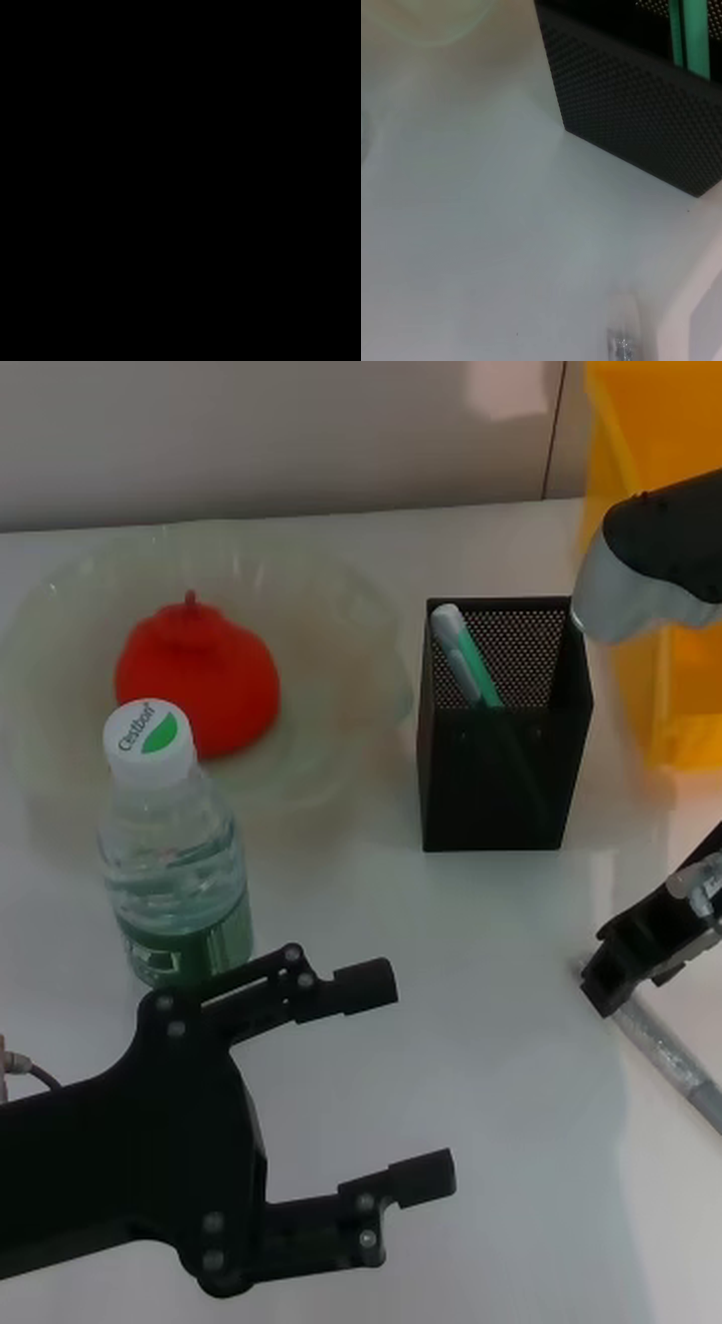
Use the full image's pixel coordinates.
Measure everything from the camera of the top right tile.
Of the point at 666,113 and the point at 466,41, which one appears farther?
the point at 466,41

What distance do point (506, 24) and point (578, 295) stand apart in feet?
0.473

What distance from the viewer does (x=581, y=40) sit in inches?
4.99

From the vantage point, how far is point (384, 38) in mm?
252

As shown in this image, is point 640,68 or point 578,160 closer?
point 640,68

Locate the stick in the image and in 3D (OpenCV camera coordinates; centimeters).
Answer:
[689,38], at (5.1, -4.9, 16.0)

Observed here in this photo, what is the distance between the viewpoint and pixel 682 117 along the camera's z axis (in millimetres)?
139

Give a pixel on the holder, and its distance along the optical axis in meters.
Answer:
(631,113), 0.157 meters

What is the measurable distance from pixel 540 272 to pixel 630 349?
0.168 feet

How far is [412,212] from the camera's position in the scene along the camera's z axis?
0.753ft

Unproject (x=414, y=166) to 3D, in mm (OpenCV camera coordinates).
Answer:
(-66, -8, 235)

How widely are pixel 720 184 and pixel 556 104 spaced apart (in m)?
0.086

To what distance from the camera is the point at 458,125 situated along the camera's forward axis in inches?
9.29

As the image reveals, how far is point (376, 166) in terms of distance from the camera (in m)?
0.238

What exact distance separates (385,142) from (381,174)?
0.017 metres

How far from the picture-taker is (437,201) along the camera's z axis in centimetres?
22.9

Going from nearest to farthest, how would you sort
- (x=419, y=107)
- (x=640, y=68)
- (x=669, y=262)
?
(x=640, y=68) → (x=669, y=262) → (x=419, y=107)

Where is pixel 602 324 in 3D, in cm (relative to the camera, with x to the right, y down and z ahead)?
(2.7, 6.5, 20.6)

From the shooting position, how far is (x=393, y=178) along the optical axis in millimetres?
235
